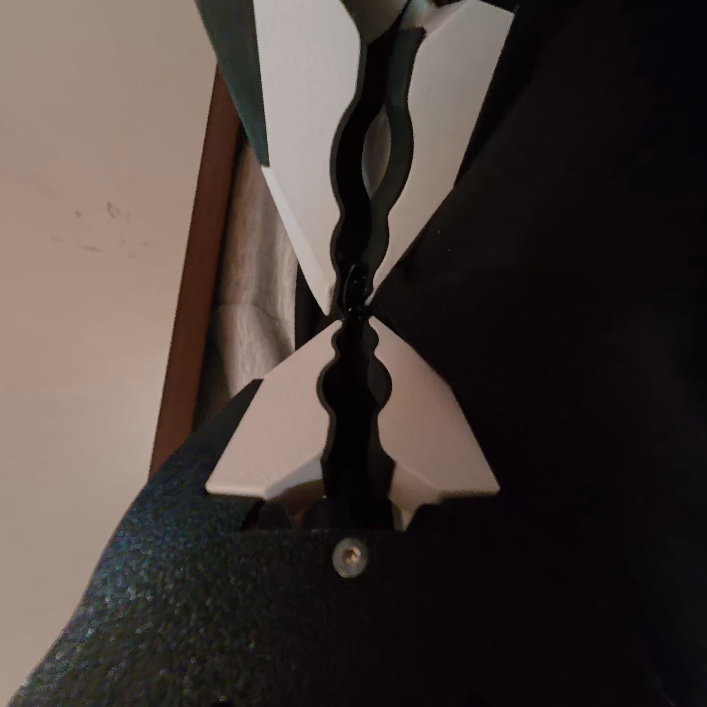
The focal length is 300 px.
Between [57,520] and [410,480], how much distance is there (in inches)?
5.65

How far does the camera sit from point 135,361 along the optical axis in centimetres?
12.4

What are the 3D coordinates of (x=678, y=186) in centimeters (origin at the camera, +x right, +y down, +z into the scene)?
(7.7, -4.0, 7.0)

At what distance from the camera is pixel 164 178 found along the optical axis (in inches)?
5.19

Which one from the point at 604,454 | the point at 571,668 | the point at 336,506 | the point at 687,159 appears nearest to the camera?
the point at 571,668

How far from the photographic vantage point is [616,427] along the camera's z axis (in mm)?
89

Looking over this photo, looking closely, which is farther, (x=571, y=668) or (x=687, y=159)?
(x=687, y=159)

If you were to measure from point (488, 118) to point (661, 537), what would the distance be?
12.8 cm

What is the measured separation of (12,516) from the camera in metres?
0.116

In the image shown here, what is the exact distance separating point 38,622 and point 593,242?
23.3cm

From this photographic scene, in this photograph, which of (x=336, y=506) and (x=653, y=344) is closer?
(x=653, y=344)

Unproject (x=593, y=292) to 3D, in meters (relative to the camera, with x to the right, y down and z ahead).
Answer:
(0.071, -0.018, 0.088)

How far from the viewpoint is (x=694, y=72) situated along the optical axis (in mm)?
67

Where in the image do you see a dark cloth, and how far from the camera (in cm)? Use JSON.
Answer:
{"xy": [573, 344], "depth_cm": 9.6}

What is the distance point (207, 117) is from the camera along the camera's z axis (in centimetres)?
13.4

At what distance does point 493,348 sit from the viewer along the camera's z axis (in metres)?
0.084

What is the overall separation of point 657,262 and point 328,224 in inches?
3.63

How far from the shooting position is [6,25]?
0.434 ft
